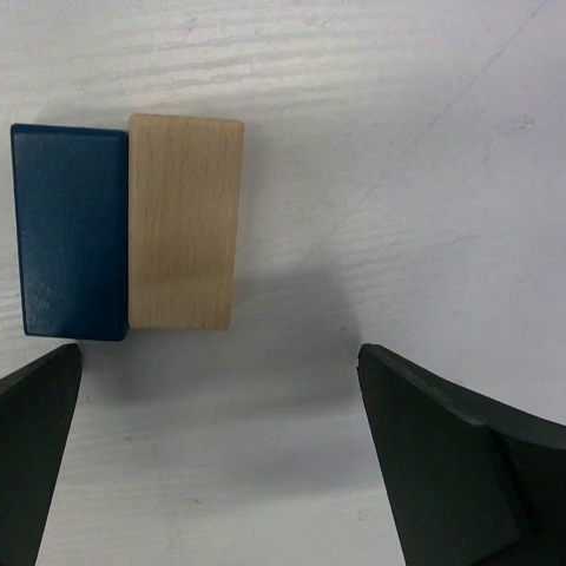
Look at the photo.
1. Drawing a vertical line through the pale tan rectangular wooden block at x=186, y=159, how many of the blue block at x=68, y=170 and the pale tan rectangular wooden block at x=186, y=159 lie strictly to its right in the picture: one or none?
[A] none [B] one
A
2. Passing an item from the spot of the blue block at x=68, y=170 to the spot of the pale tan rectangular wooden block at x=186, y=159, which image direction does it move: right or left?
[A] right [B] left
A
